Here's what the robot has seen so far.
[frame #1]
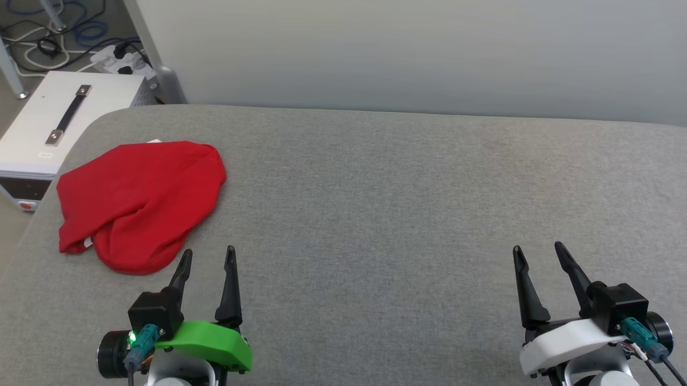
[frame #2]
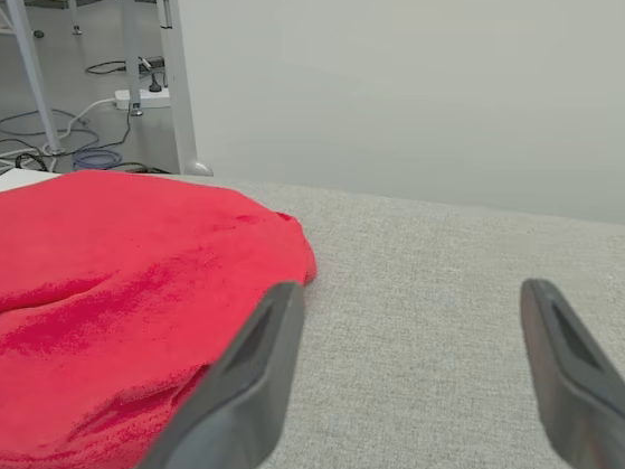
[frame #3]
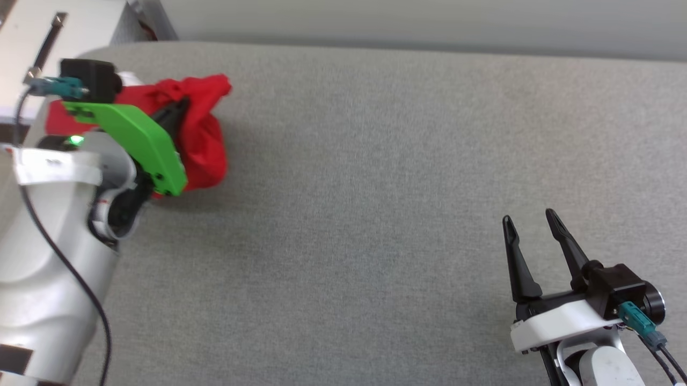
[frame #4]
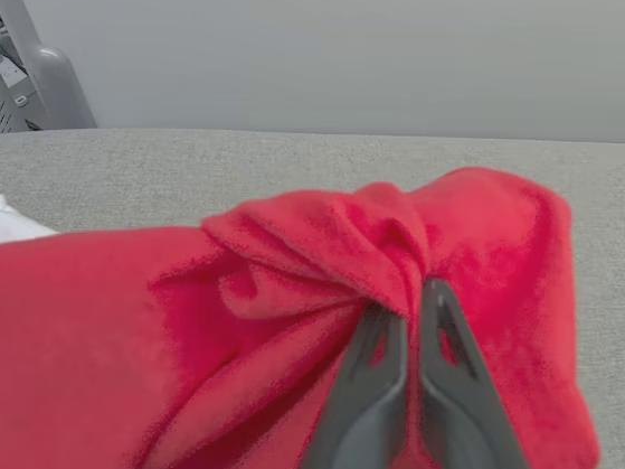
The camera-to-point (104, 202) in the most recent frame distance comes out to 33.7cm.
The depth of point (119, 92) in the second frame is 182.7cm.
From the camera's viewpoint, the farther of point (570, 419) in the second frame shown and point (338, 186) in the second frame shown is point (338, 186) in the second frame shown.
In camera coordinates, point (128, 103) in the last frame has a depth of 66.0cm.
